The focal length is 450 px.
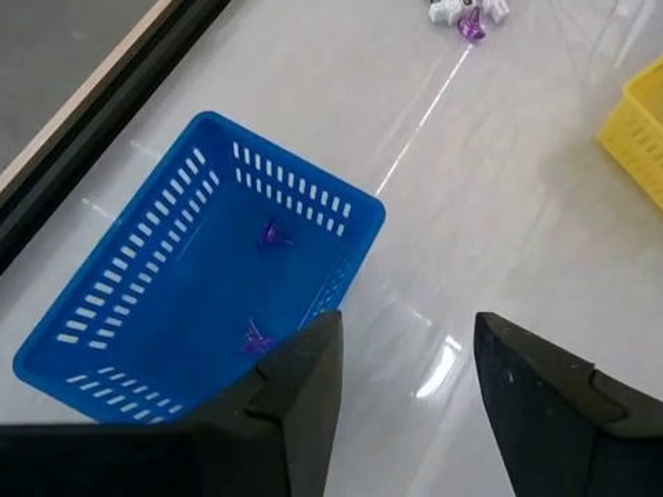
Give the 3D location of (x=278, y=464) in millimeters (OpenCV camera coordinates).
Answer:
(-7, 27, 56)

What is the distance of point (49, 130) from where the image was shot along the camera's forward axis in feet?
0.944

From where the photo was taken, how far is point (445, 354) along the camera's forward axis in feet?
0.880

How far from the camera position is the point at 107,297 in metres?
0.238

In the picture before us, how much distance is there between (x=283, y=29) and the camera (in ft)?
1.069

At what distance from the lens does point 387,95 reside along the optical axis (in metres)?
0.315

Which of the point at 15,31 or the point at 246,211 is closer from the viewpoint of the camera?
the point at 246,211

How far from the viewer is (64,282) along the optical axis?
0.896 ft

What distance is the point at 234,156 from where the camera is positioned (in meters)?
0.263

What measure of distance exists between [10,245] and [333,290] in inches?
7.45

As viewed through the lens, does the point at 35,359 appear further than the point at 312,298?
No

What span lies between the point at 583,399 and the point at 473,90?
0.982 ft

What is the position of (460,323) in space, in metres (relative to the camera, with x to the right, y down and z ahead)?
(0.081, 0.047, 0.274)

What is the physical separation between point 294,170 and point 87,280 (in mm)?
113

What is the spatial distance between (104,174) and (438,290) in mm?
222

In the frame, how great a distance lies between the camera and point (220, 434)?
4.0 cm

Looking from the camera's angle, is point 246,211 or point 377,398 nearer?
point 377,398

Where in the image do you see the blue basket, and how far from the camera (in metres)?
(187, 282), 0.272 metres
